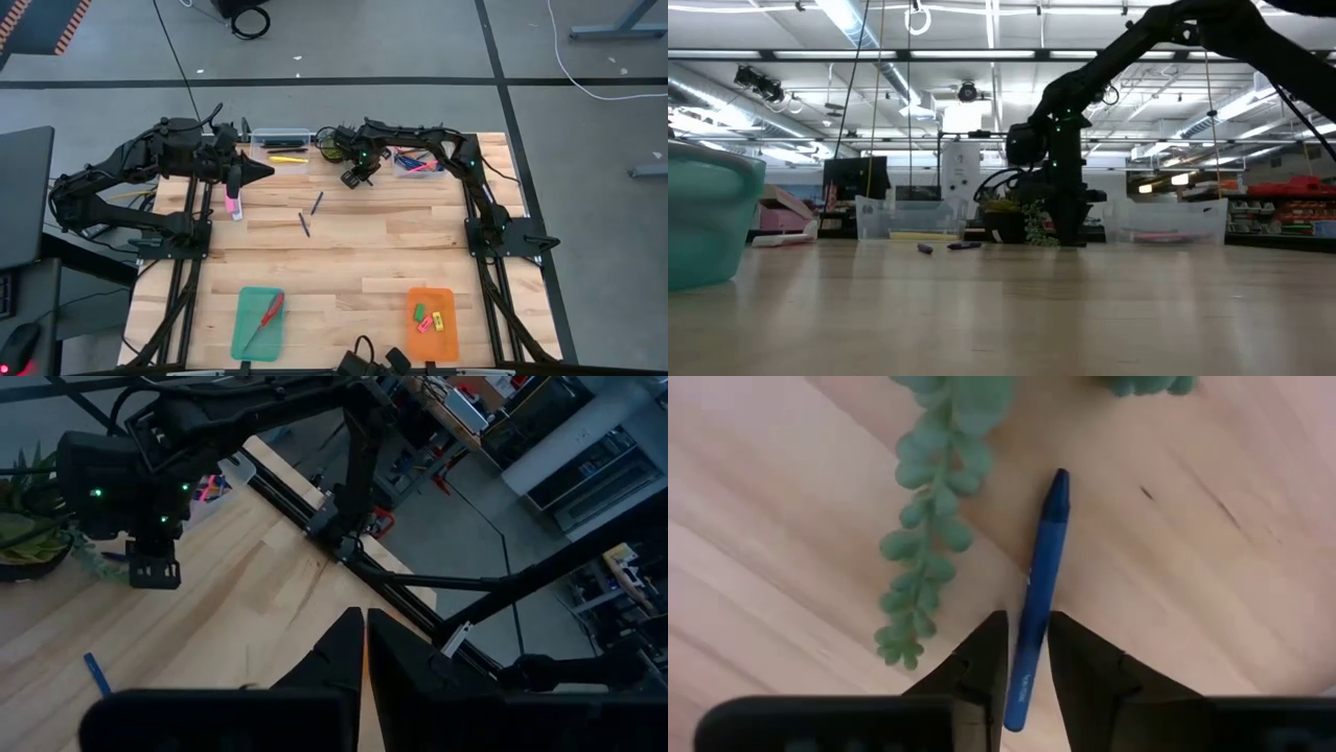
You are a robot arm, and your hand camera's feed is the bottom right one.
fingertips to the blue pen at 1040,575:
2 centimetres
